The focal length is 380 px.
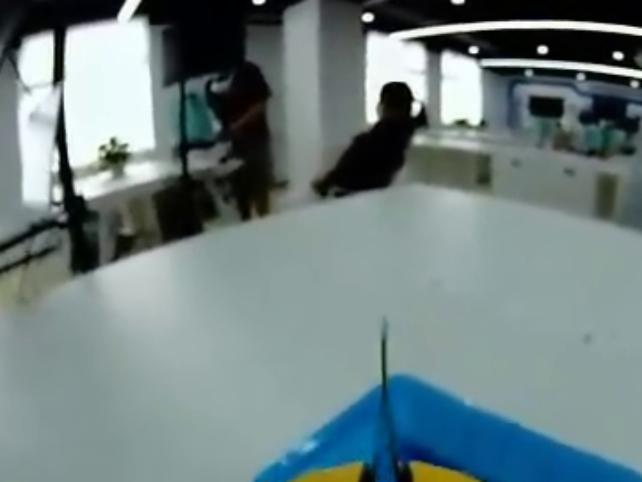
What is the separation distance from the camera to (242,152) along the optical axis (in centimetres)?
251.6

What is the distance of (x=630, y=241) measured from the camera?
0.586 metres

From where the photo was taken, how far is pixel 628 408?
0.212 meters

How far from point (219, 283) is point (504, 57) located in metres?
6.137

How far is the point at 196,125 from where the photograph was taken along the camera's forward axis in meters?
1.726

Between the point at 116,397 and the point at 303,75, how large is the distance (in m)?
4.275

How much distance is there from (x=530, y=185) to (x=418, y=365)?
97.05 inches

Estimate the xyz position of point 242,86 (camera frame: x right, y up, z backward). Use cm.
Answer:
(-55.6, 104.8, -238.2)

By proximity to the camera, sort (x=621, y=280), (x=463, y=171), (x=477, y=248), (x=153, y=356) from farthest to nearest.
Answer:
(x=463, y=171), (x=477, y=248), (x=621, y=280), (x=153, y=356)

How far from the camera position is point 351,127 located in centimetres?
441.1

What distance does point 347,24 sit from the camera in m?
3.952

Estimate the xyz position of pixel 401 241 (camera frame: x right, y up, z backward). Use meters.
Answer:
(0.137, 0.000, -0.638)

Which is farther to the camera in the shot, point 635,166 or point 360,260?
point 635,166

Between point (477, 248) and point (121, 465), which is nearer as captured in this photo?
point (121, 465)

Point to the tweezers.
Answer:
(386,395)

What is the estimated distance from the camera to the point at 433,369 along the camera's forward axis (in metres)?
0.309

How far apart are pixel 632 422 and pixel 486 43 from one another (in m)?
6.264

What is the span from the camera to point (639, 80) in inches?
140.82
